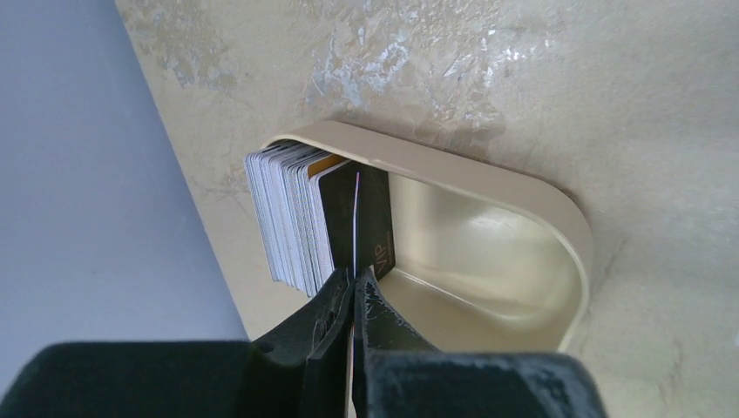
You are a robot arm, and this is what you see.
<question>Can you tell how far pixel x=654, y=260 is from the camera? Round it. Spell it out.</question>
<answer>Seventeen centimetres</answer>
<question>Estimate the camera's range to pixel x=161, y=244. Round it. Spell it out.</question>
<answer>Forty centimetres</answer>
<question>Please compute the straight-line distance between pixel x=367, y=195 and pixel x=654, y=260. Round it. Spell it out.</question>
<answer>Fourteen centimetres</answer>
<question>Length of the straight line joining pixel x=302, y=77 and pixel x=161, y=244? Round it. Spell it out.</question>
<answer>Twenty-eight centimetres</answer>
<question>Quick one: depth of pixel x=367, y=195? Round it. Spell it out.</question>
<answer>Twenty-one centimetres</answer>
<question>Tell me the distance from the viewpoint to pixel x=306, y=33. Round it. Spell it out.</question>
<answer>Twenty-two centimetres</answer>
